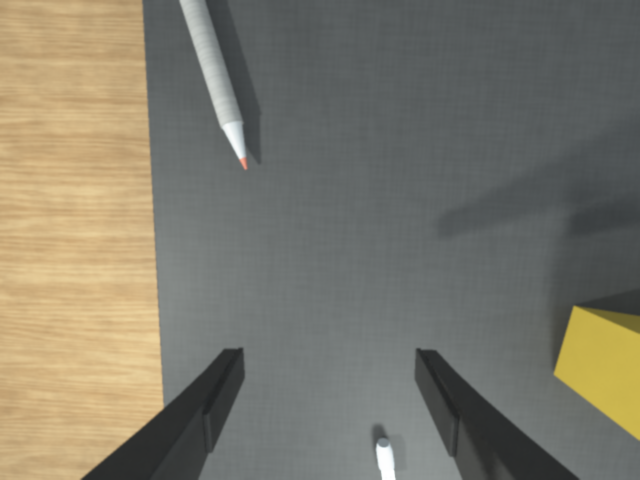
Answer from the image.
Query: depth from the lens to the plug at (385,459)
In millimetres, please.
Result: 209mm
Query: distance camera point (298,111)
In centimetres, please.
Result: 18.9cm
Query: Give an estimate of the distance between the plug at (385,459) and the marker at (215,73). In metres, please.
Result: 0.275m
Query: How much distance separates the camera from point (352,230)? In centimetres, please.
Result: 19.9cm
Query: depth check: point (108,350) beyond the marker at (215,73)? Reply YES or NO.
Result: YES
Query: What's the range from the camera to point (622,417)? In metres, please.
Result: 0.162m
